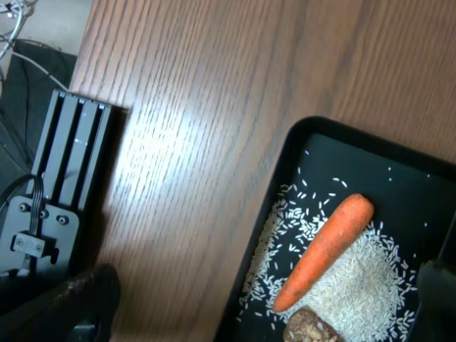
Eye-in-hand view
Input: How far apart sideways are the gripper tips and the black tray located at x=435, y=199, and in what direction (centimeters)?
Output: 15.7 to the right
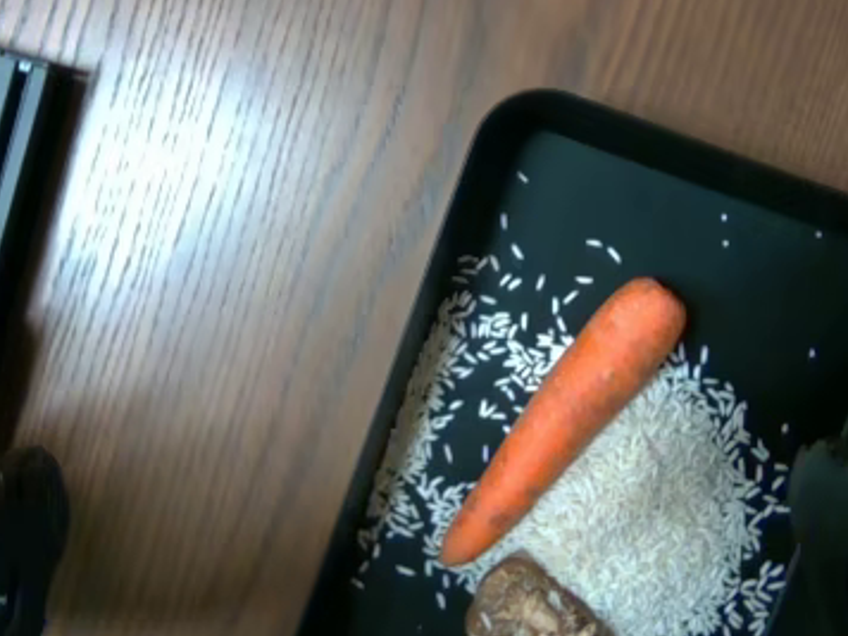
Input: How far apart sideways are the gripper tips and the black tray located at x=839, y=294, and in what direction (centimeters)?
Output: 15.9 to the right
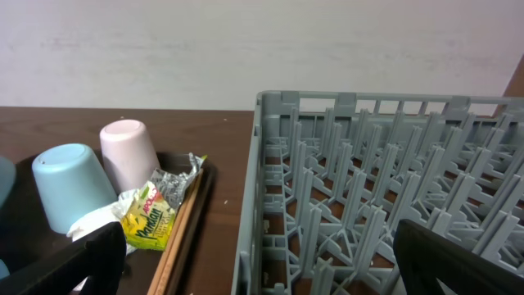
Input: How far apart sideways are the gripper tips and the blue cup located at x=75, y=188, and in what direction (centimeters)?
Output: 19.5 to the left
